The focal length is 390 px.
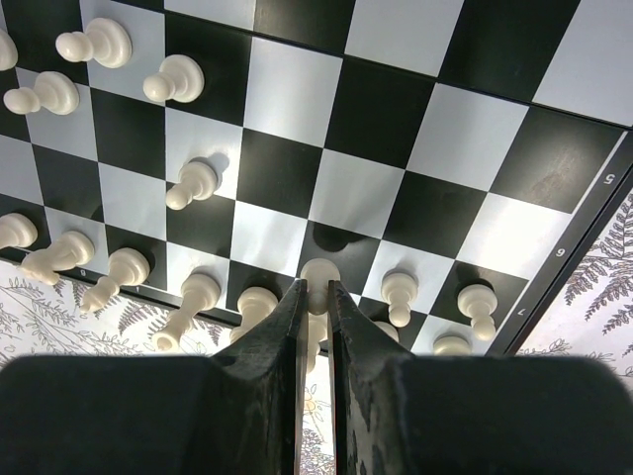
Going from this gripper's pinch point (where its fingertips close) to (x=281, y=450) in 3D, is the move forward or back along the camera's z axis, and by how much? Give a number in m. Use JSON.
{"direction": "back", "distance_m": 0.068}

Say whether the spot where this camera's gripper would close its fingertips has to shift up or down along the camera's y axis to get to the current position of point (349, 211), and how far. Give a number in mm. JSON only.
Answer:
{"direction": "up", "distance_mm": 32}

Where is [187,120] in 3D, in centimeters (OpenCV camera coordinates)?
(-5.2, -4.7, 14.9)

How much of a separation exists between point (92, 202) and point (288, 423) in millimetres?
143

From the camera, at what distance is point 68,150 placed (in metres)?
0.166

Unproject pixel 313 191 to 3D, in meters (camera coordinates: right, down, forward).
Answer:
(-0.003, -0.020, 0.155)

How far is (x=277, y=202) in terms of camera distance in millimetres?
161

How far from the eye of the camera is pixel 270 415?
0.219ft

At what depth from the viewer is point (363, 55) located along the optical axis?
0.127 metres

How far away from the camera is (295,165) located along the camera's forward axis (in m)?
0.151

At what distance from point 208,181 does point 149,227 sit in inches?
1.80

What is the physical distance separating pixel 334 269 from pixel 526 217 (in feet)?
0.248

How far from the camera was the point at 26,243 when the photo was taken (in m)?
0.191

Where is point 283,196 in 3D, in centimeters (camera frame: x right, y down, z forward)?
(-1.5, -1.9, 15.9)

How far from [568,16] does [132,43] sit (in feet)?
0.469

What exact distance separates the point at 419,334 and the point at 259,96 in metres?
0.127

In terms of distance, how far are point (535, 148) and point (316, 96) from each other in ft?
0.256

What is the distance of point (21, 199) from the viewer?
186mm

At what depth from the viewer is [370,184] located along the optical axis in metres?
0.150

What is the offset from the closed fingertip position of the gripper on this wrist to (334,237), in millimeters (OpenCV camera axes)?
(8, -21, 15)

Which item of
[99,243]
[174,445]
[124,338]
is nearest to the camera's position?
[174,445]

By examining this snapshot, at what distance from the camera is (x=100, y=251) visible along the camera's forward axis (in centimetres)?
19.4

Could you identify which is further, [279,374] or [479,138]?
[479,138]

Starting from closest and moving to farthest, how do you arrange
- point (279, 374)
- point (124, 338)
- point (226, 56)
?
point (279, 374) < point (226, 56) < point (124, 338)

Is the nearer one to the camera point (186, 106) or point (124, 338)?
point (186, 106)

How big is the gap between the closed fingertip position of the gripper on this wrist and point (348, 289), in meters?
0.032
